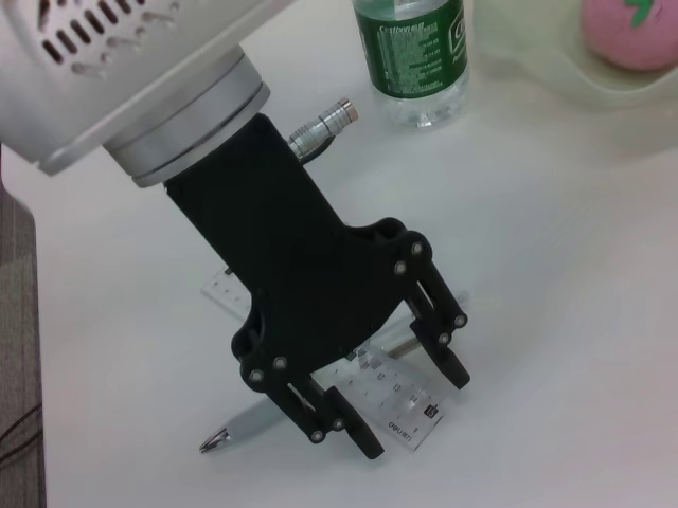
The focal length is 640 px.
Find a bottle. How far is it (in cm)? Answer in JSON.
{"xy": [413, 53], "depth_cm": 34.9}
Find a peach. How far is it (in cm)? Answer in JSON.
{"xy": [634, 33], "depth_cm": 35.5}
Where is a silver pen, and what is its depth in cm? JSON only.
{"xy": [250, 424], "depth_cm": 30.8}
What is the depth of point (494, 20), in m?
0.378
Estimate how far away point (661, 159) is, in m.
0.350
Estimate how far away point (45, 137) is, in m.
0.161
